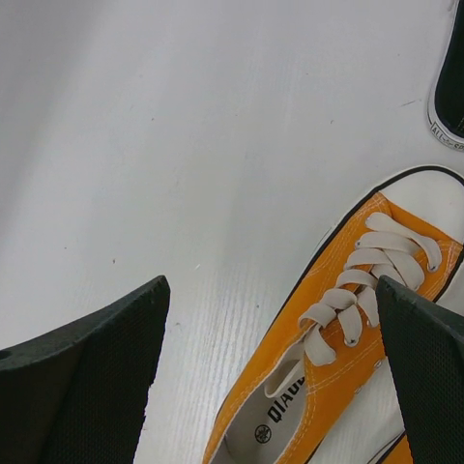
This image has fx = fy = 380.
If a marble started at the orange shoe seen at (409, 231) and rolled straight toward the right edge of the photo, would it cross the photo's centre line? No.
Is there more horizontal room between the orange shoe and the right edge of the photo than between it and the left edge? No.
